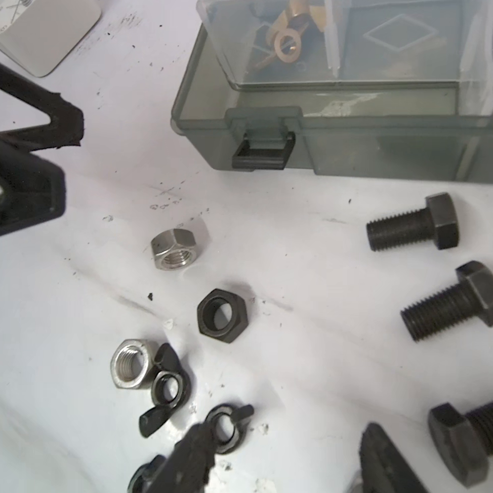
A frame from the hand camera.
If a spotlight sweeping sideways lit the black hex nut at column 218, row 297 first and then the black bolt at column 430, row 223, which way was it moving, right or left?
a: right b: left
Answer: a
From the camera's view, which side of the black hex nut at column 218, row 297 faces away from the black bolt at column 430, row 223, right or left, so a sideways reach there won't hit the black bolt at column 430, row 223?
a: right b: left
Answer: b
